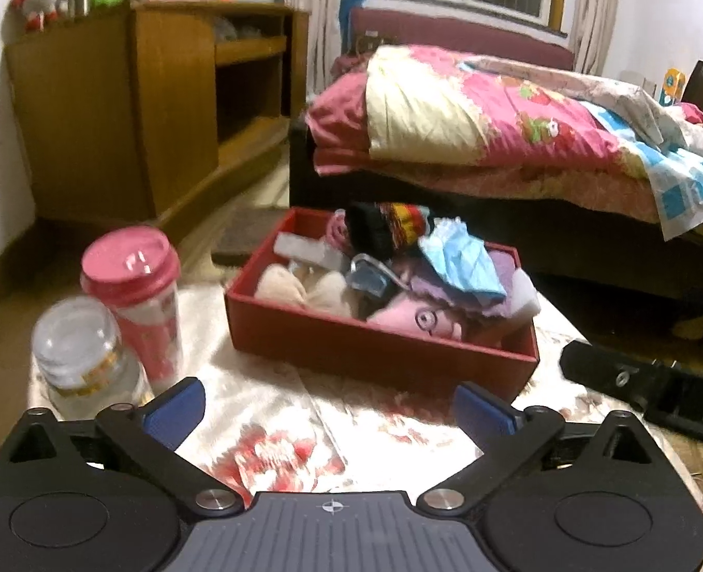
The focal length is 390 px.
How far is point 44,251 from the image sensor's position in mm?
847

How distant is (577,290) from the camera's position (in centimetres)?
76.8

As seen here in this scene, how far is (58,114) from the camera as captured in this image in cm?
63.1

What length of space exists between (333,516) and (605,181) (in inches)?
28.20

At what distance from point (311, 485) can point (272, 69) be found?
154.8 centimetres

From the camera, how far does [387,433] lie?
0.307 meters

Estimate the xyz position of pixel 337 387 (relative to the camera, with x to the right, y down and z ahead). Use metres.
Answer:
(-0.012, 0.092, 0.341)

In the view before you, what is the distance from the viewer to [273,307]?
12.65 inches

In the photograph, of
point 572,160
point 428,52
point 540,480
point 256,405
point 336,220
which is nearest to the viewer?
point 540,480

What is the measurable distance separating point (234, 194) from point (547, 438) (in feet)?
3.983

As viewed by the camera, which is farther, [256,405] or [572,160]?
[572,160]

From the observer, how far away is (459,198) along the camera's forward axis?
0.617 metres

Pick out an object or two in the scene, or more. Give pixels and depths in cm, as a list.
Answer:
- beige plush (302,285): 35.3 cm
- red box (375,354): 32.5 cm
- pink toy (415,319): 33.0 cm
- blue cloth (463,261): 34.0 cm
- floral-covered table (280,412): 31.3 cm

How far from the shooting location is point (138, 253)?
25.3 centimetres

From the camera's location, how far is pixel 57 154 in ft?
2.280

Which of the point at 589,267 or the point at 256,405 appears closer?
the point at 256,405

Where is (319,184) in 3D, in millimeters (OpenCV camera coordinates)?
(-52, -167, 620)

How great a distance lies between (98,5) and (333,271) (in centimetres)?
85.9
